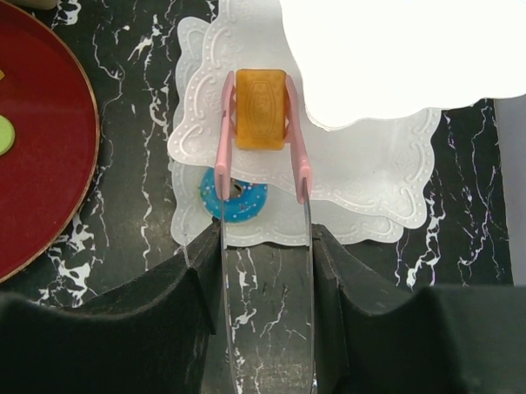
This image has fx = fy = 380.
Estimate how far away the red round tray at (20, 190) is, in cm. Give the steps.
Physical size ~ 26.3 cm
Edge pixels: (7, 3), (7, 277)
Apparent size = 277 - 3 = 274 px
Distance = focal length * physical size / apparent size = 380 * 26.3 / 274 = 36.5 cm
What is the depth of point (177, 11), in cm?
43.0
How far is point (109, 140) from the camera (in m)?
0.38
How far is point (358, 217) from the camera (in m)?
0.42
